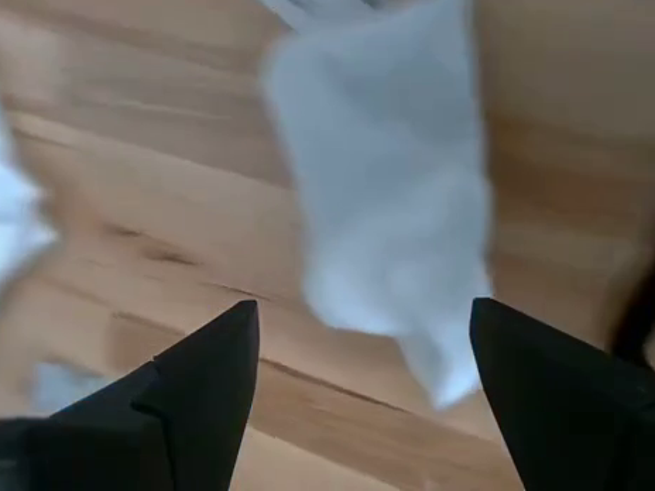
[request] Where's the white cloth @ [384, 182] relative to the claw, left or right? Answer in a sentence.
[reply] The white cloth @ [384, 182] lies to the gripper's right.
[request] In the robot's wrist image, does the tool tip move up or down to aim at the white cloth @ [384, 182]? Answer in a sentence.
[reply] Aiming the end effector at the white cloth @ [384, 182] requires, in the camera image, a move up.
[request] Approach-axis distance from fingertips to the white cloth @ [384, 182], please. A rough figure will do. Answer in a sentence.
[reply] In the gripper's forward direction, the gap from the tips to the white cloth @ [384, 182] measures 3 inches.
